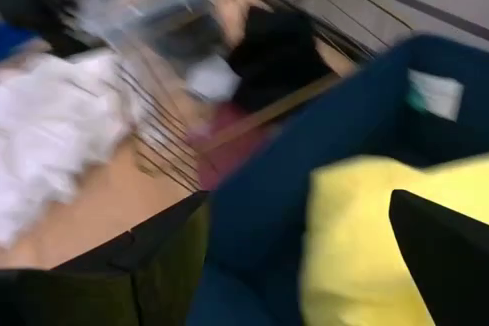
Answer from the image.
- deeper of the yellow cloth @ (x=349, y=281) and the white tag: the white tag
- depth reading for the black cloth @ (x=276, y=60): 32.5 cm
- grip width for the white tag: 4.4 cm
